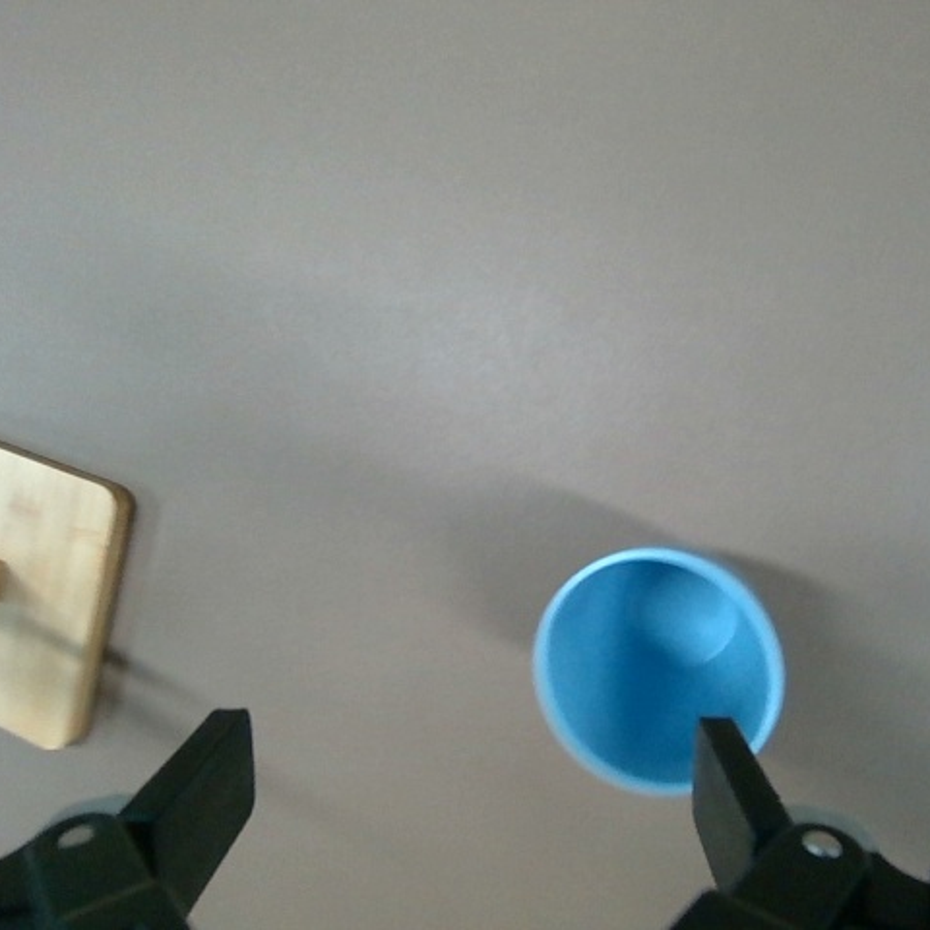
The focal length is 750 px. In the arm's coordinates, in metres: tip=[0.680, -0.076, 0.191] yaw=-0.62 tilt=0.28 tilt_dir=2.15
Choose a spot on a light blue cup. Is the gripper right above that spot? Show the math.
Light blue cup: at (655, 640)
Spot straight below the gripper: (575, 646)
Offset right in the picture ≈ 0.020 m
Offset up in the picture ≈ -0.015 m
Picture right, in the arm's axes = (cos(yaw), sin(yaw)) = (cos(-0.62), sin(-0.62)) = (0.814, -0.581)
Picture up, in the arm's axes = (-sin(yaw), cos(yaw)) = (0.581, 0.814)
Move = offset right × picture right + offset up × picture up = 0.020 × (0.814, -0.581) + (-0.015) × (0.581, 0.814) = (0.008, -0.024) m
Goal = tip + move = (0.680, -0.076) + (0.008, -0.024) = (0.688, -0.100) m
Length of the move = √(0.008² + (-0.024)²) = 0.025 m
Lined up (within 0.02 m)? 0.025 ≥ 0.02, so no
